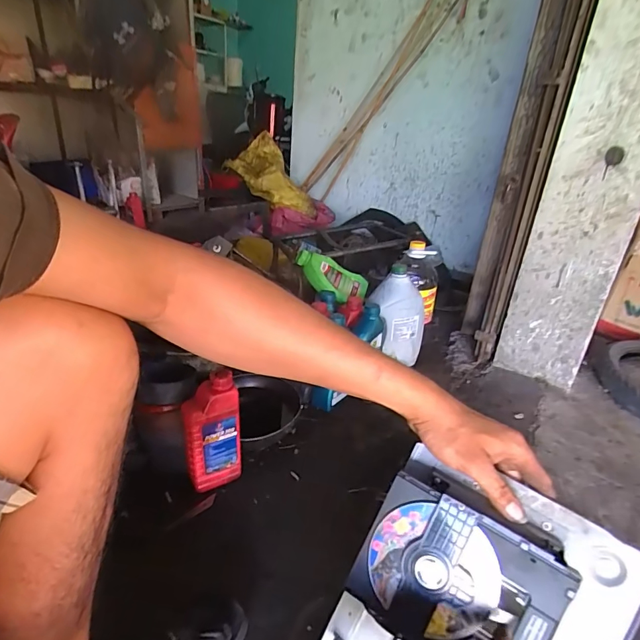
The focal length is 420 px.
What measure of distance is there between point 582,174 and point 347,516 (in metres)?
0.946

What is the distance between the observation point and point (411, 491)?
41.5 centimetres

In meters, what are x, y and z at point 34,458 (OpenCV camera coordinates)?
(-0.189, 0.092, 0.276)

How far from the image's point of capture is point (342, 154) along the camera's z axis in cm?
196.9

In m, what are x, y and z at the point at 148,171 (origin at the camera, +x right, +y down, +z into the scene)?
(-0.956, -0.826, 2.318)

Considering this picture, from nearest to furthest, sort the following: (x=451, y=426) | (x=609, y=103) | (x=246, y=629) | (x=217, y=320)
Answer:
(x=217, y=320) < (x=451, y=426) < (x=246, y=629) < (x=609, y=103)

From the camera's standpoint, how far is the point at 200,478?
2.645ft

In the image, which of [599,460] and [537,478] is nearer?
[537,478]

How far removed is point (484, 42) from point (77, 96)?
2104 mm

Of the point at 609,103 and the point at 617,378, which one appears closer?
the point at 609,103

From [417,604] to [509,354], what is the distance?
3.234ft

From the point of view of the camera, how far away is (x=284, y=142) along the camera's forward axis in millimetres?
2321

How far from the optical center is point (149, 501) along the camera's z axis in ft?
2.642

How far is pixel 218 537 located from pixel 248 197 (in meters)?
1.671

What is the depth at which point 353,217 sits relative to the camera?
2.037 m

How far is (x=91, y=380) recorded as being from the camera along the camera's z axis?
293 mm

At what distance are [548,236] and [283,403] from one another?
817 millimetres

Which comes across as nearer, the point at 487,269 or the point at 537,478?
the point at 537,478

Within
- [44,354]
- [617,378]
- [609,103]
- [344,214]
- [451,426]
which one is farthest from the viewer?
[344,214]

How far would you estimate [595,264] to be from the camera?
1.039 meters

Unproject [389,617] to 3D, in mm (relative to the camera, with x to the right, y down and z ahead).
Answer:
(67, 287, 400)

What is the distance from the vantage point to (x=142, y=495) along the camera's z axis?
81.0 cm

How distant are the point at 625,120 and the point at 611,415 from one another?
73.1cm
